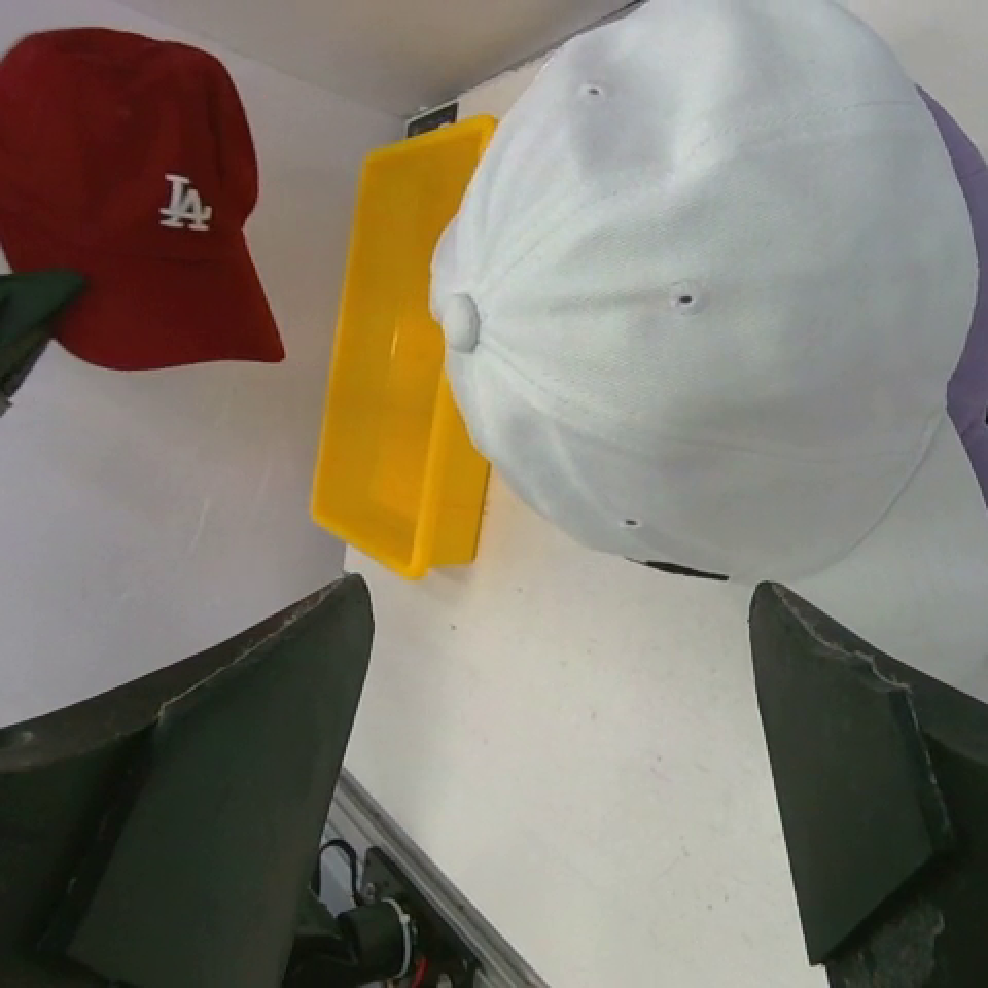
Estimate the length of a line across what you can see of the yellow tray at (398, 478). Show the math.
True size ≈ 37.1 cm
Edge pixels: (388, 566), (453, 126)
Size in the image = √((453 − 388)² + (566 − 126)²) = 445 px
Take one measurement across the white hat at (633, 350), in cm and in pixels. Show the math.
True size ≈ 15.0 cm
Edge pixels: (448, 365), (971, 324)
Size in the image = √((971 − 448)² + (365 − 324)²) = 525 px
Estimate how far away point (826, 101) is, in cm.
19.2
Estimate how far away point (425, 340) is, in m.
0.790
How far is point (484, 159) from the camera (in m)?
0.233
